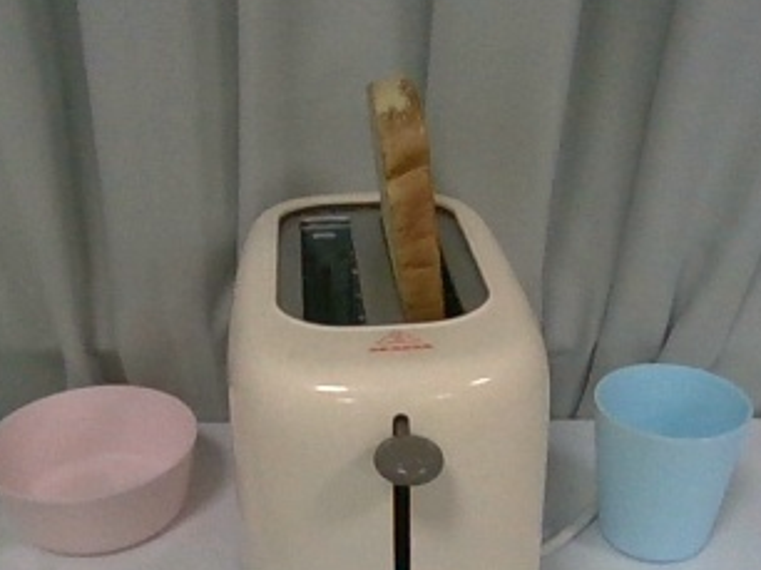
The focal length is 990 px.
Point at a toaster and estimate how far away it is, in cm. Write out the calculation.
Pixel: (386, 436)
Opposite edges: (232, 440), (545, 440)
Apparent size = 545 - 232 = 313 px
Actual size: about 12.2 cm
Depth = focal length * actual size / apparent size = 990 * 12.2 / 313 = 38.6 cm
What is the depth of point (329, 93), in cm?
51.4
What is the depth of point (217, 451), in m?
0.606
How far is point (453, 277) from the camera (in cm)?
44.3
